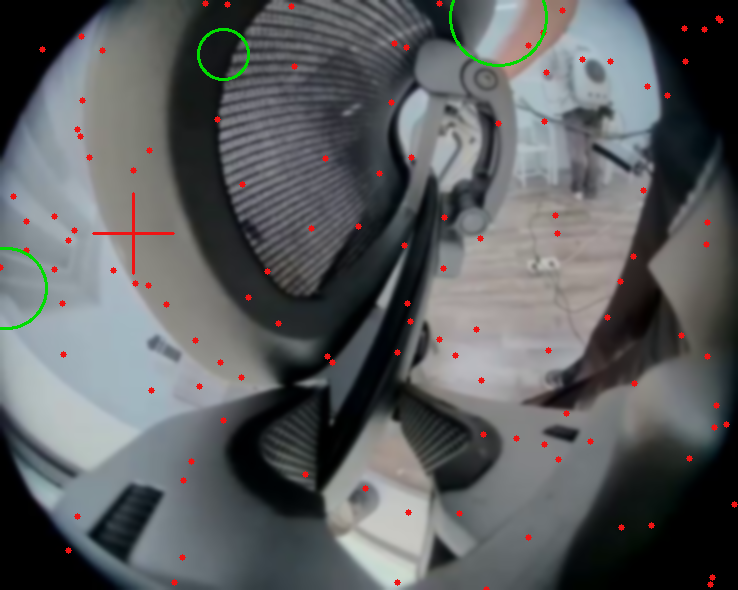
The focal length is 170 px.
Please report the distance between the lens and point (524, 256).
101.3 cm
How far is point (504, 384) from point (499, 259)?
87.5 cm
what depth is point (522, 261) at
100.2 cm
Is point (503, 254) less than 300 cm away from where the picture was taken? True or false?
true
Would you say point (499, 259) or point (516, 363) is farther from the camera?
point (499, 259)
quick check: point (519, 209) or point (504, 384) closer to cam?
point (504, 384)
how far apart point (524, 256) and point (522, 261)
4.9 cm
